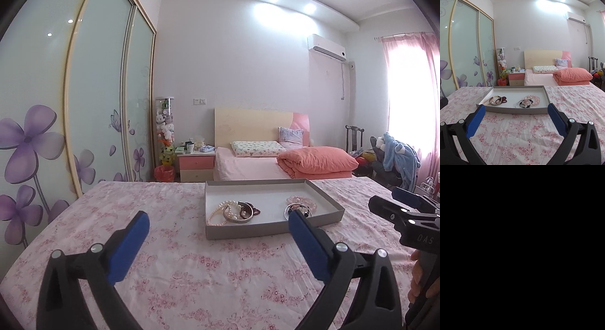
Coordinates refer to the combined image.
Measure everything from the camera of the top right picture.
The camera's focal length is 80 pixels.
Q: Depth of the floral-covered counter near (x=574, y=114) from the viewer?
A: 251mm
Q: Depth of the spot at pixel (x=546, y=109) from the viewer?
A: 272mm
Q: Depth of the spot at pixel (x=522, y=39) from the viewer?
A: 2066mm
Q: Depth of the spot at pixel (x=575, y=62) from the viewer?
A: 2165mm
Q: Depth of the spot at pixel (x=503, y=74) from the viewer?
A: 2231mm
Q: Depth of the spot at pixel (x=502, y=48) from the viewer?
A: 2038mm
